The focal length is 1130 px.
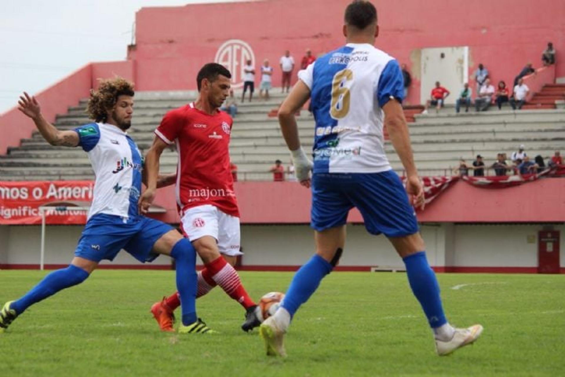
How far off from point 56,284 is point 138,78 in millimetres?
40726

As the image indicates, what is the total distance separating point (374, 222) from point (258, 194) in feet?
97.7

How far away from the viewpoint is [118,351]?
24.0 ft

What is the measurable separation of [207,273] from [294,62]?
36.8m

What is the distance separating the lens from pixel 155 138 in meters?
9.27

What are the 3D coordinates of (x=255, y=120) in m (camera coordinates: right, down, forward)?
(-1.00, -2.54, 42.44)

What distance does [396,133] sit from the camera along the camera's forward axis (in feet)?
22.5

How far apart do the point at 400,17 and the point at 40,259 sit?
54.4 ft

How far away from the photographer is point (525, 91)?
128 feet

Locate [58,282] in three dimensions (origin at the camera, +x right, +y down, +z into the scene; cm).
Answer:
(-171, 72, 867)

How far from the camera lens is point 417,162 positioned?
122ft

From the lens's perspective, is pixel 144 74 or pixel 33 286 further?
pixel 144 74

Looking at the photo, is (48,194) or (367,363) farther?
(48,194)

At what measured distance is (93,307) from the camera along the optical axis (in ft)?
41.6

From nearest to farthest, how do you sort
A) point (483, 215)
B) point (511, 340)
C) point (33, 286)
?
point (511, 340) < point (33, 286) < point (483, 215)

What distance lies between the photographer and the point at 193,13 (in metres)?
48.6

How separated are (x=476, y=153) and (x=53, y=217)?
14.0 metres

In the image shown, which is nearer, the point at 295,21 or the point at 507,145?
the point at 507,145

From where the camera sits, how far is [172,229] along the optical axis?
9031 millimetres

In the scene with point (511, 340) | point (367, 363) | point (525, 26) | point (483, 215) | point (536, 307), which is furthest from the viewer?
point (525, 26)

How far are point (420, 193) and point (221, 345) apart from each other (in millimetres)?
1902

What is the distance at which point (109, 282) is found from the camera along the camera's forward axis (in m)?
21.0

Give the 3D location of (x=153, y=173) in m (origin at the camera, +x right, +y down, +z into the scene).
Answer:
(-1.04, -0.12, 9.15)
